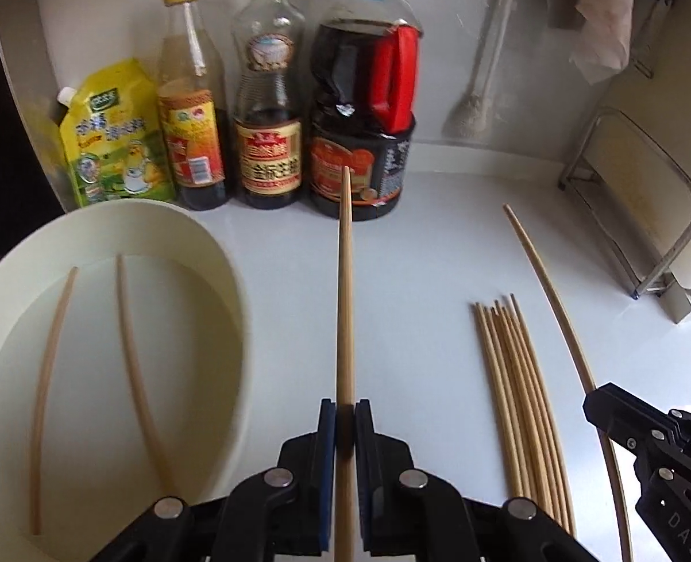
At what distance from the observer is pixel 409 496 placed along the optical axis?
0.07m

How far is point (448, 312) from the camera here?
299 millimetres

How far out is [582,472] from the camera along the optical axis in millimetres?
209

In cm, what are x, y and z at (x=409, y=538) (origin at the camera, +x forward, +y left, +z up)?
(5.8, -1.4, -5.3)

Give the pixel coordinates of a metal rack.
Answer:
(644, 206)

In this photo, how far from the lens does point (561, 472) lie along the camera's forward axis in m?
0.21

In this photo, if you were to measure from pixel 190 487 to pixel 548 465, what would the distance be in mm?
257

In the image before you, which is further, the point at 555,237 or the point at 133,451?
the point at 555,237

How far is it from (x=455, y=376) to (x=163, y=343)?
226mm

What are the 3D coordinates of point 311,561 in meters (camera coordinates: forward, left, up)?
(0.168, 0.021, -0.173)

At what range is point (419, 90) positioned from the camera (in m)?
0.36

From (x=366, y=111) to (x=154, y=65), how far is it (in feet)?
0.74

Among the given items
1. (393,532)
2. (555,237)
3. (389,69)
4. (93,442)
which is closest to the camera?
(393,532)

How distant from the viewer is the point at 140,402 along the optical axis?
199 mm

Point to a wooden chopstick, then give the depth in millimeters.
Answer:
(346, 304), 152 millimeters

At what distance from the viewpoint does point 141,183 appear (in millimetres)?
339

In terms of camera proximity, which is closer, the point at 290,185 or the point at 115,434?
the point at 115,434

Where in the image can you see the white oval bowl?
[230, 281]

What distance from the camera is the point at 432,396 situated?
249 mm

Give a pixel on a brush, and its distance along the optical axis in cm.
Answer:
(471, 108), 36.8 cm

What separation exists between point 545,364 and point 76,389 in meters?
0.39

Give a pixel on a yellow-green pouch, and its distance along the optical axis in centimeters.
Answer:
(116,137), 30.7 centimeters
